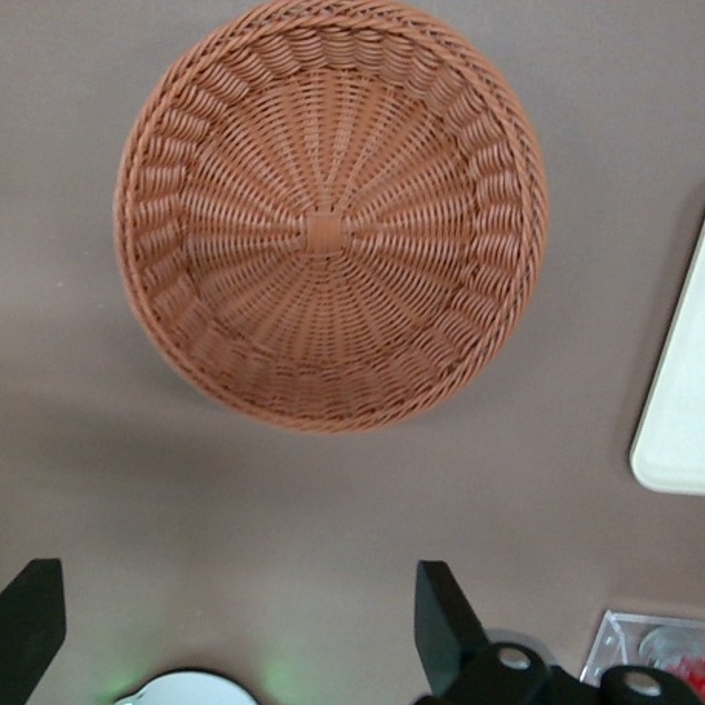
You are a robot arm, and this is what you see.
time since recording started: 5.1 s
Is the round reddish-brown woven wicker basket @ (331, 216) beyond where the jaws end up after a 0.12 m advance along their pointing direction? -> yes
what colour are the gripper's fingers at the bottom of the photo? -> the gripper's fingers are black.
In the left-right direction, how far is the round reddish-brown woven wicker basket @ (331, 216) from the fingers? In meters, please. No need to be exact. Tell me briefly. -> Measured left/right from the fingertips, the round reddish-brown woven wicker basket @ (331, 216) sits 0.05 m right.
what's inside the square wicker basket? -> it's round, actually, and it's empty.
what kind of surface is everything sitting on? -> it's a plain, smooth greyish-brown surface.
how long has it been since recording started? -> it's been 5.1 seconds since recording started.
